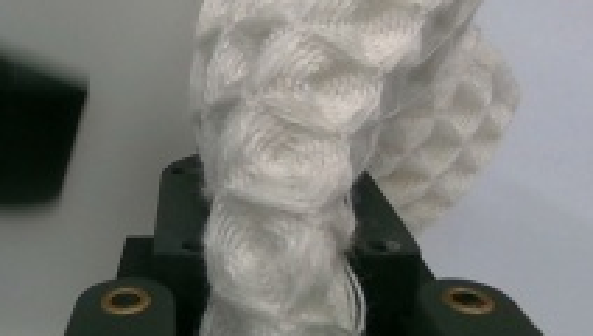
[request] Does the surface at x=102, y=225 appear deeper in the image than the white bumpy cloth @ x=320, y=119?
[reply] Yes
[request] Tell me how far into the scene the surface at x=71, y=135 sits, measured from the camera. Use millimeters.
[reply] 122 millimeters
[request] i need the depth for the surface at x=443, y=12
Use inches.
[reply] 3.3 inches
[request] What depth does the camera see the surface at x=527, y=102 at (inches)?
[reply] 11.6 inches
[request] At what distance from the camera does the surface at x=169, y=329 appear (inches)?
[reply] 2.6 inches
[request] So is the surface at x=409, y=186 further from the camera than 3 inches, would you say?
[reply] Yes
